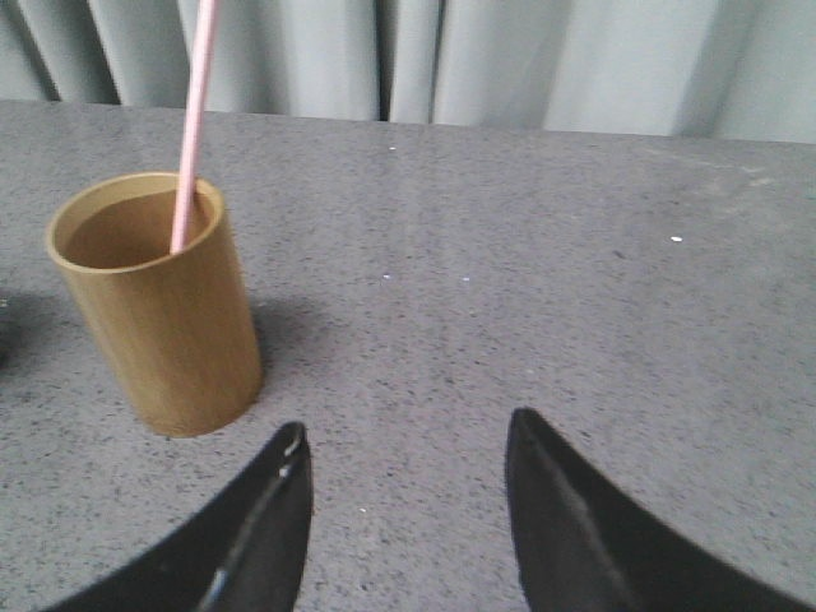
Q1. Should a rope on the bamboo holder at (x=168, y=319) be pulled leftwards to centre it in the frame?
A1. no

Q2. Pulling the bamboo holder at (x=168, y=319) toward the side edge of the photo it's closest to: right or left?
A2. left

